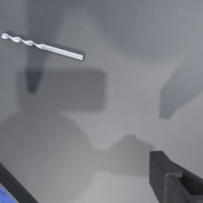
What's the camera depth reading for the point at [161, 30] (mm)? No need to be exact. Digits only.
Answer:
98
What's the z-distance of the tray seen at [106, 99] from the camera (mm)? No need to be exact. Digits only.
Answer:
112
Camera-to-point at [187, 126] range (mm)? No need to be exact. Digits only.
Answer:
106
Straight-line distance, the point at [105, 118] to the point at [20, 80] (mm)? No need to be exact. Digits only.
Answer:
69
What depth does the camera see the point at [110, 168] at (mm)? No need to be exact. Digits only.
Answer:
122
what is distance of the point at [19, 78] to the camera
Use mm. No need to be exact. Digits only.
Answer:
121
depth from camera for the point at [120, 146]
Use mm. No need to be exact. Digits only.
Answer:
117
